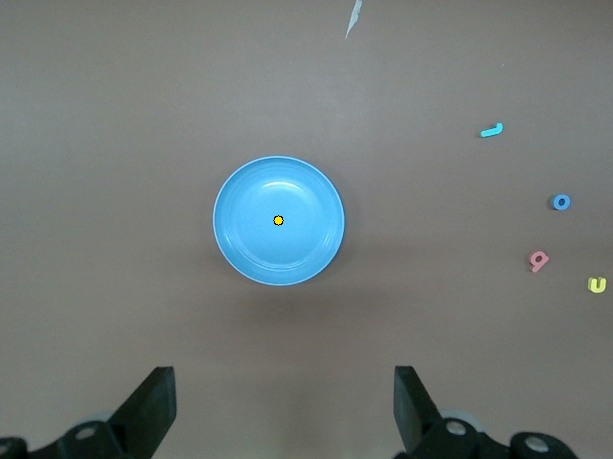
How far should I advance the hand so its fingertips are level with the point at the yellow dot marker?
Roughly 16.4 inches.
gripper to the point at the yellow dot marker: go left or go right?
Left.
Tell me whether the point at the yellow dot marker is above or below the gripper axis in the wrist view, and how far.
Up 1.8 inches.
